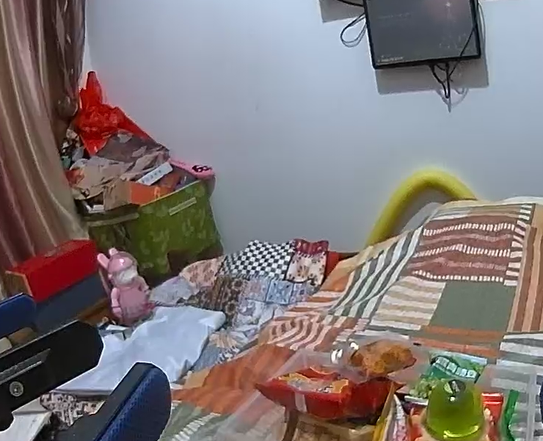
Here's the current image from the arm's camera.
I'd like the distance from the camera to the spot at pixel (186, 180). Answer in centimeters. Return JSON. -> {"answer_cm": 202.5}
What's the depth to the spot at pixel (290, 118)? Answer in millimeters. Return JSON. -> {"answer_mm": 1836}
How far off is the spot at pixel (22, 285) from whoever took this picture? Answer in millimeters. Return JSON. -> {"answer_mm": 1160}
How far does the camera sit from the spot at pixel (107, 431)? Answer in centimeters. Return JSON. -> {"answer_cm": 8.8}
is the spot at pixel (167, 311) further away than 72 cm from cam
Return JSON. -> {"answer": true}
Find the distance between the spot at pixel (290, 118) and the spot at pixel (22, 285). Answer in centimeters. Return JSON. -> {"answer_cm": 119.9}
